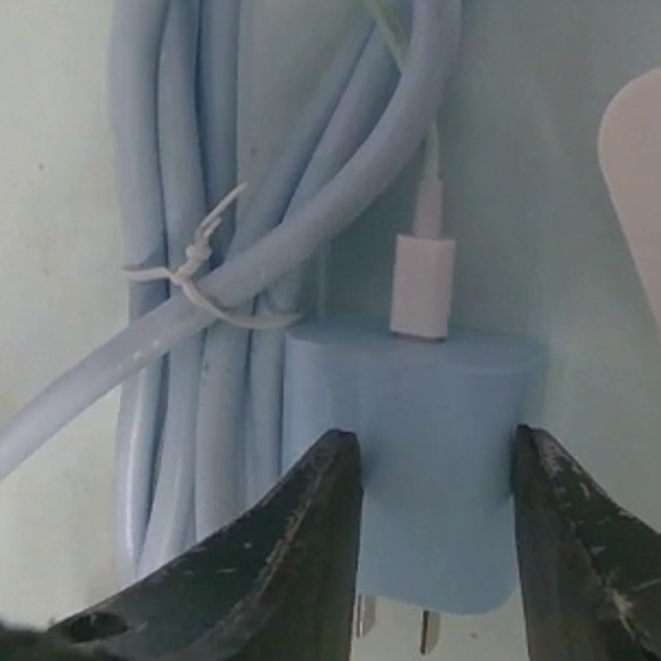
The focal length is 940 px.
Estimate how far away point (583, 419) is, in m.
0.164
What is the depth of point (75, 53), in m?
0.186
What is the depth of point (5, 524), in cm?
21.5
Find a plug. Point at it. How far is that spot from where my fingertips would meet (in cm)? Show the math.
Where the fingertips would meet: at (436, 446), depth ≈ 14.9 cm
Plug: at (415, 382), depth ≈ 14.2 cm
Ahead = object depth - fingertip depth = 14.2 - 14.9 = -0.7 cm
Right of the fingertips ≈ -0.3 cm
Down from the fingertips ≈ -1.0 cm
Distance = sqrt(ahead^2 + right^2 + down^2) = sqrt((-0.7)^2 + (-0.3)^2 + (-1.0)^2) = 1.3 cm
